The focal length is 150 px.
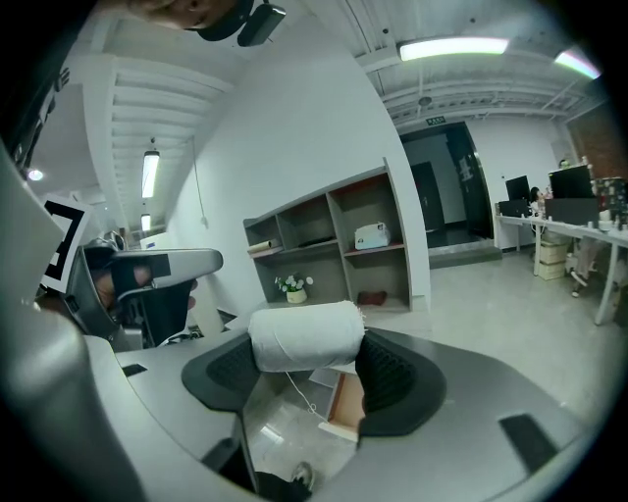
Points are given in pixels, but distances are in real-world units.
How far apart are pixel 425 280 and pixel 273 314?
699mm

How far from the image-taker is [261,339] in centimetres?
7.1

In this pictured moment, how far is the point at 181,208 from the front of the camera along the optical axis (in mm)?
1881

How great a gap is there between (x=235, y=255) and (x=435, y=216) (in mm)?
3797

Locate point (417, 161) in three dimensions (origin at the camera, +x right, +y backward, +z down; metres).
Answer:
(2.292, -2.593, -2.058)

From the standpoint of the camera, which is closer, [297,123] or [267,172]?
[297,123]

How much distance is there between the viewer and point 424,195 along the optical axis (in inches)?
107.80

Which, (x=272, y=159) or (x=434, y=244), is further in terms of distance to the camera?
(x=434, y=244)

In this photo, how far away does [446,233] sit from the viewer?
264.2 cm

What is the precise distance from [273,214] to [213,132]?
131.6 centimetres

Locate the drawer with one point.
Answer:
[345,404]

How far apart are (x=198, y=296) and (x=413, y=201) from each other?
6.677 feet

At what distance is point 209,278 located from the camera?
172.7 cm

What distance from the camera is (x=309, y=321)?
0.256 feet

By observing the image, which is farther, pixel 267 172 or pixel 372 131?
pixel 267 172

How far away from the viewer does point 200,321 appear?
53.05 inches

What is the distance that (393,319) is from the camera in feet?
1.591

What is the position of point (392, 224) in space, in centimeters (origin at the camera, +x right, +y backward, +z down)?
(32.9, -57.2, -12.5)
